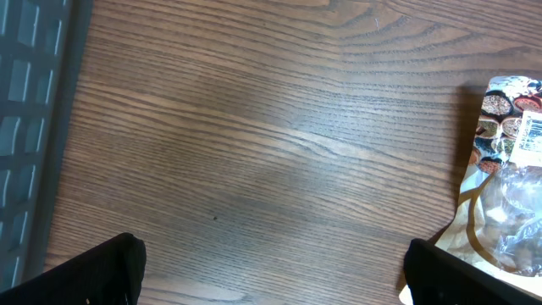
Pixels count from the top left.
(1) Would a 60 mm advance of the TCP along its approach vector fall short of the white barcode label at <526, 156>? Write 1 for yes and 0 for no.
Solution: 1
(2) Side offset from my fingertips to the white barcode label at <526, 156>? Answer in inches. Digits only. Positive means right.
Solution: 7.5
